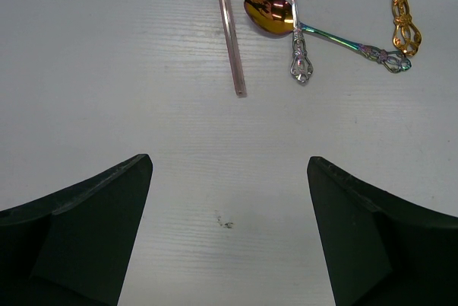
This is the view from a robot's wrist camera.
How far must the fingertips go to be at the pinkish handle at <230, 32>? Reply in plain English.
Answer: My estimate: 167 mm.
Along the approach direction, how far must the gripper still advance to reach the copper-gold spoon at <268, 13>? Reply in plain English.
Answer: Approx. 164 mm.
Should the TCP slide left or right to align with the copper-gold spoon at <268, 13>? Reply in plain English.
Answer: Right for the copper-gold spoon at <268, 13>.
